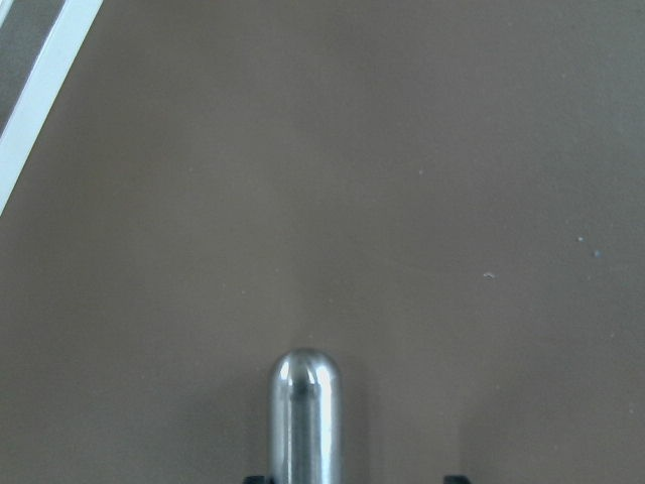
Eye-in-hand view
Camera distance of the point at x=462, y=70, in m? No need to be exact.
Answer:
It's about 0.16m away.
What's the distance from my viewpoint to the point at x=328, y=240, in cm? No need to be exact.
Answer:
About 16cm.
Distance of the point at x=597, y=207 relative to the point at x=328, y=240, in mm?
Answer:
Straight line: 91mm.
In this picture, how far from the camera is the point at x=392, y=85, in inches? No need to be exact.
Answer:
Roughly 6in.
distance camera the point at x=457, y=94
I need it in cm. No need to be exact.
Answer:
It's roughly 16cm from the lens.
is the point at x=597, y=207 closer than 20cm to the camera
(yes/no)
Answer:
yes
